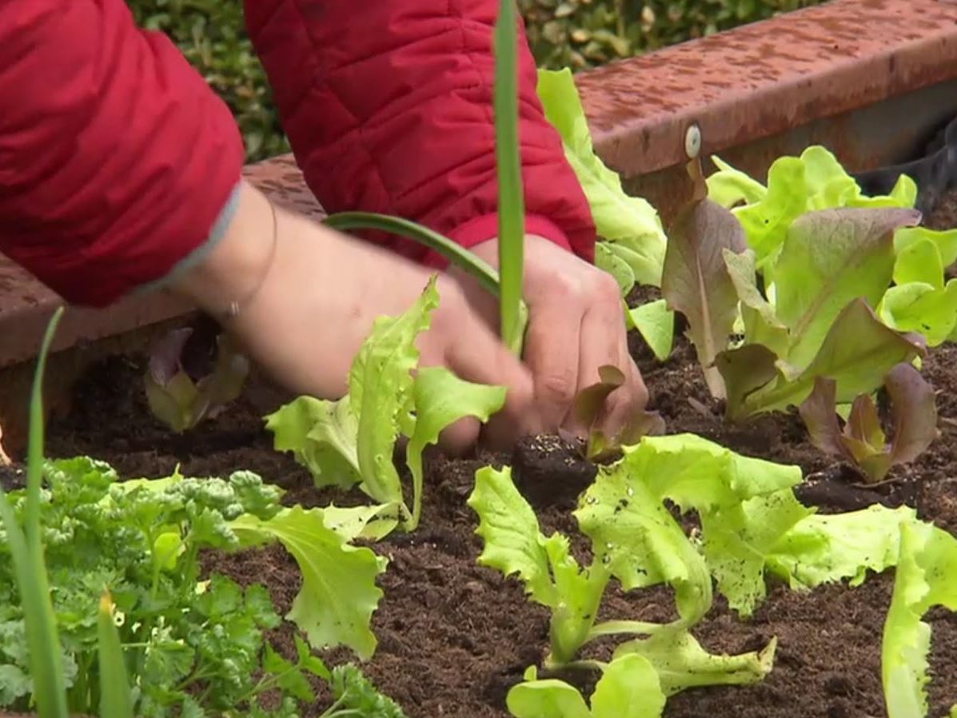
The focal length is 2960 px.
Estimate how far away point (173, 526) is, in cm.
118.5
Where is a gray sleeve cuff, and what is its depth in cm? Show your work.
Pixel: (202, 248)
Opposite edges: (144, 293), (241, 181)
Span in pixels = √((241 - 144)² + (293 - 181)²) = 148 px
Physical span ≈ 7.4 cm
Distance from the camera = focal length × physical span / span in pixels = 2960 × 7.4 / 148 = 148.0 cm
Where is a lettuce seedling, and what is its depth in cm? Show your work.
Pixel: (646, 549)
Opposite edges: (480, 561), (807, 512)
Span in pixels = √((807 - 480)² + (561 - 512)²) = 331 px
Physical span ≈ 14.1 cm
Distance from the camera = focal length × physical span / span in pixels = 2960 × 14.1 / 331 = 126.1 cm
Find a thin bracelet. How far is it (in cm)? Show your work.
Pixel: (264, 274)
Opposite edges: (234, 318), (275, 206)
Span in pixels = √((275 - 234)² + (318 - 206)²) = 119 px
Physical span ≈ 6.0 cm
Distance from the camera = focal length × physical span / span in pixels = 2960 × 6.0 / 119 = 149.2 cm
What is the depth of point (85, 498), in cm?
115.5
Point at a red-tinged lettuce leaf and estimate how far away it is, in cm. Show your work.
Pixel: (703, 273)
Opposite edges: (695, 160), (717, 397)
Span in pixels = √((717 - 695)² + (397 - 160)²) = 238 px
Physical span ≈ 12.5 cm
Distance from the camera = focal length × physical span / span in pixels = 2960 × 12.5 / 238 = 155.5 cm
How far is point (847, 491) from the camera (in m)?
1.441
